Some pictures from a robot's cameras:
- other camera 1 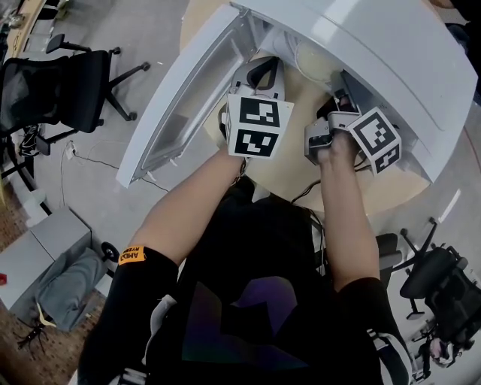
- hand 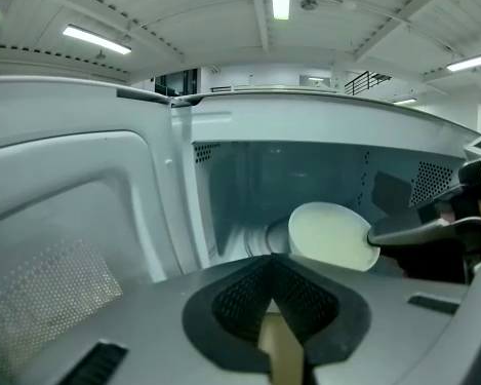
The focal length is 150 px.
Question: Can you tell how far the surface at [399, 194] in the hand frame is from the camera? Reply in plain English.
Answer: From where the picture was taken, the surface at [399, 194] in the hand frame is about 179 millimetres away.

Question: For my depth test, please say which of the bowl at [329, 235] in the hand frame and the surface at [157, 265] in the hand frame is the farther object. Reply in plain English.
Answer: When the bowl at [329, 235] in the hand frame and the surface at [157, 265] in the hand frame are compared by camera distance, the farther is the bowl at [329, 235] in the hand frame.

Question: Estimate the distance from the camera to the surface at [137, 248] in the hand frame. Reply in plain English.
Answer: The surface at [137, 248] in the hand frame has a depth from the camera of 94 millimetres.

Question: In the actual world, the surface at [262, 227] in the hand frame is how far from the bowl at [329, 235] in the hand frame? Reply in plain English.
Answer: From the surface at [262, 227] in the hand frame to the bowl at [329, 235] in the hand frame it is 181 millimetres.

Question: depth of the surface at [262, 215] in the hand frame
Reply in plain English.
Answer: The depth at the surface at [262, 215] in the hand frame is 351 millimetres.

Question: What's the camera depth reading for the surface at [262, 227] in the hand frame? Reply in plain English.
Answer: Relative to the camera, the surface at [262, 227] in the hand frame sits at a depth of 312 millimetres.

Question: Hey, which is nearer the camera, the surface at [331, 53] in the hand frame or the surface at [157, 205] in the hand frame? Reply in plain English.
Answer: In the depth comparison of the surface at [331, 53] in the hand frame and the surface at [157, 205] in the hand frame, the closer one is the surface at [157, 205] in the hand frame.

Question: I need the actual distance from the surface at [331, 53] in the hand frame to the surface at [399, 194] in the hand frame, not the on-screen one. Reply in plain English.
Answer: Going straight from the surface at [331, 53] in the hand frame to the surface at [399, 194] in the hand frame covers 3764 millimetres.

